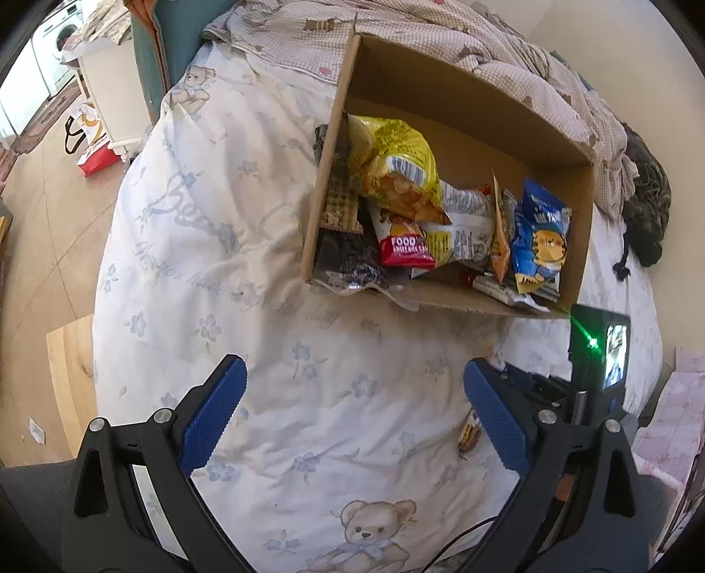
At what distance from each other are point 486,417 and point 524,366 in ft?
0.84

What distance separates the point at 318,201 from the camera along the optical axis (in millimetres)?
154

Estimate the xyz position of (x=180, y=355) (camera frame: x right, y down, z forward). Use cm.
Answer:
(-14.5, 6.0, 18.6)

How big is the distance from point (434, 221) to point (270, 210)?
0.16 metres

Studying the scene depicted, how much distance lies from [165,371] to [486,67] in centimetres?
63.2

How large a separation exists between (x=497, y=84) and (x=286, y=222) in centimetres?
43.2

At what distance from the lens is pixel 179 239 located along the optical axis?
0.698ft

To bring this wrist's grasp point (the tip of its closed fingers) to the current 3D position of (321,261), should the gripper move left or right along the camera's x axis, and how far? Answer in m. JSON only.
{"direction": "left", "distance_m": 0.022}

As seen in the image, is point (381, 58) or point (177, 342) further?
point (177, 342)

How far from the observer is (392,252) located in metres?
0.20

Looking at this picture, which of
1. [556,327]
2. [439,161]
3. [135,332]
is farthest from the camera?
[556,327]

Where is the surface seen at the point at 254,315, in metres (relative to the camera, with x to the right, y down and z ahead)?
(-0.081, 0.027, 0.211)

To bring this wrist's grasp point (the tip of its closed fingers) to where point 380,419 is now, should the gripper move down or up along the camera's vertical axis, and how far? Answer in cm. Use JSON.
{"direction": "down", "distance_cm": 8.6}

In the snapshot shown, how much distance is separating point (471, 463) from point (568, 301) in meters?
0.20

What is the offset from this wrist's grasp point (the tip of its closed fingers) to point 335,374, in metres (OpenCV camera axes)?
(-0.016, 0.044, 0.091)

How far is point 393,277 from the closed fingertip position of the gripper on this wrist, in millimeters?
83

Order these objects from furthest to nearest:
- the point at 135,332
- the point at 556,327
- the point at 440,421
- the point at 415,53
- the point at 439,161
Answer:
1. the point at 556,327
2. the point at 439,161
3. the point at 440,421
4. the point at 135,332
5. the point at 415,53

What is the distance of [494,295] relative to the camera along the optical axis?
0.24 m

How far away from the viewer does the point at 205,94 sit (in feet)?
0.94

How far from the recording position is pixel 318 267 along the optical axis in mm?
174

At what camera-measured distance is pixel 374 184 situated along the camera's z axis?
0.17 meters

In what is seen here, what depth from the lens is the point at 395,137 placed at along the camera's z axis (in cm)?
17.6

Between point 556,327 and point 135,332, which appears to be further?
point 556,327

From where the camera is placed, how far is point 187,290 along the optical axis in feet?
0.66

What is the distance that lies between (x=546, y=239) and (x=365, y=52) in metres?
0.23

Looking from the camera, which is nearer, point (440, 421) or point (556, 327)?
point (440, 421)

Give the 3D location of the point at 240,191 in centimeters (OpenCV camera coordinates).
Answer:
(-11.7, -9.4, 25.1)
